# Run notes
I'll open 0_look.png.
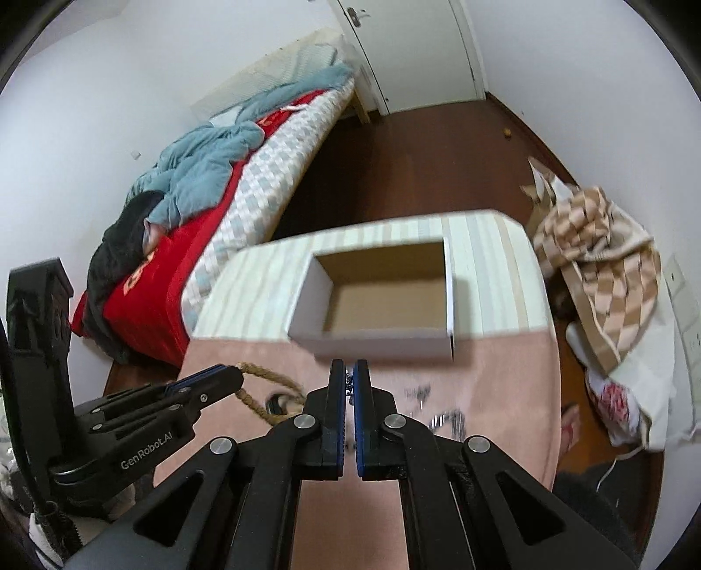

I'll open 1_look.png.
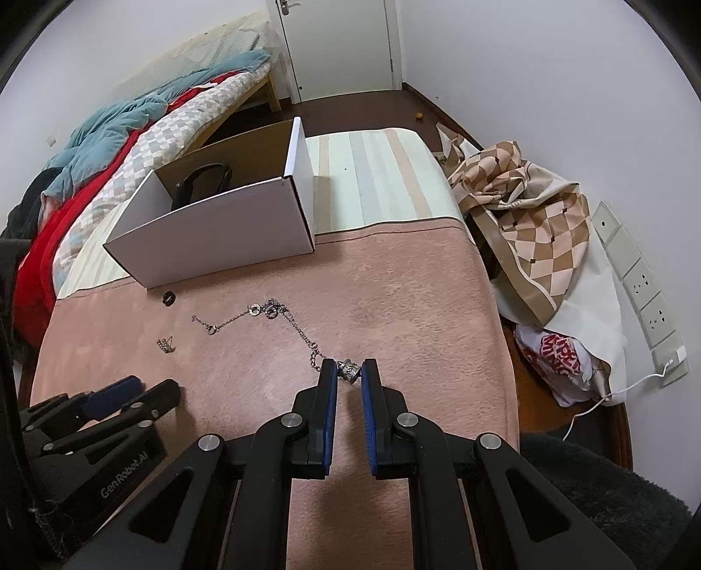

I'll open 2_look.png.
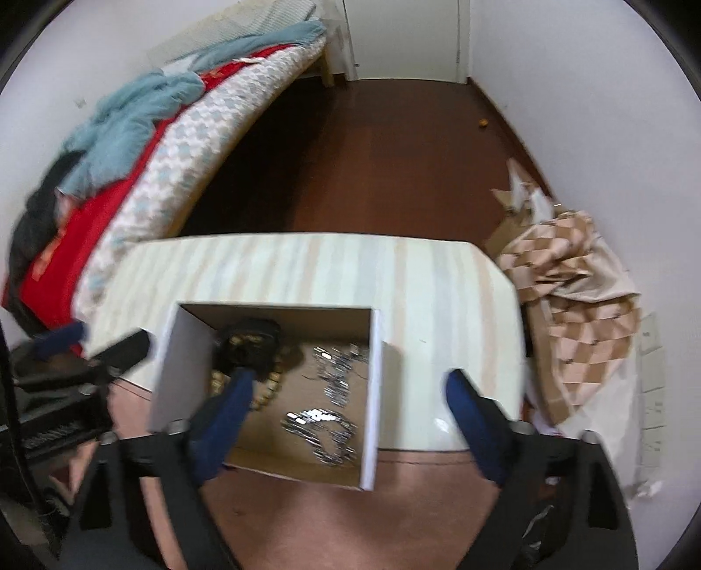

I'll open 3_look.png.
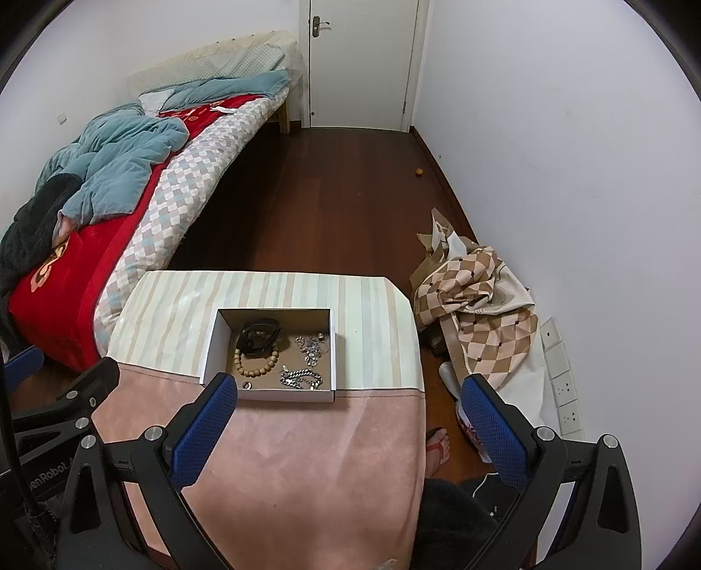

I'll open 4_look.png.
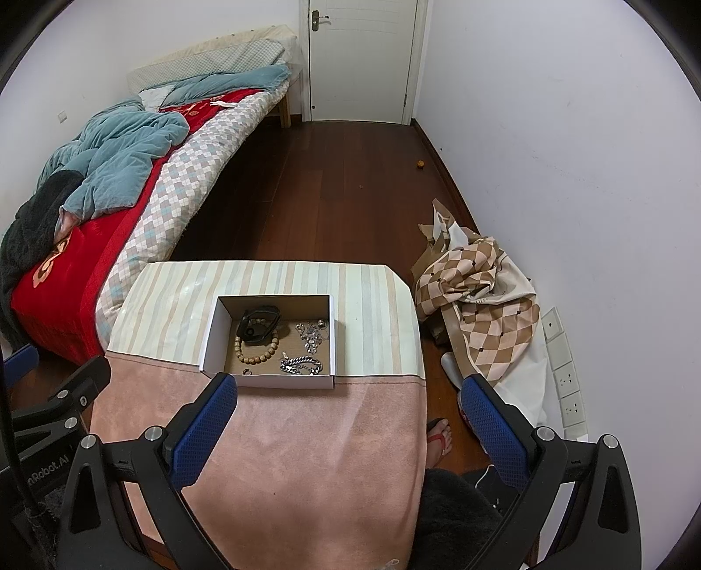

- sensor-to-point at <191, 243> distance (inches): 45
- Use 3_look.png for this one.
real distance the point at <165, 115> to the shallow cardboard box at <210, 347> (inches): 76
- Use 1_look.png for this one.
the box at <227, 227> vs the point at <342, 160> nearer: box at <227, 227>
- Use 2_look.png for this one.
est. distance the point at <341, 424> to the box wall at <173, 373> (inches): 6
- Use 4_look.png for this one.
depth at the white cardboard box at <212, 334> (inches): 14
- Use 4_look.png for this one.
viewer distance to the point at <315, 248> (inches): 45
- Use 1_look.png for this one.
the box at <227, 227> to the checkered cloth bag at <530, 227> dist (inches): 25
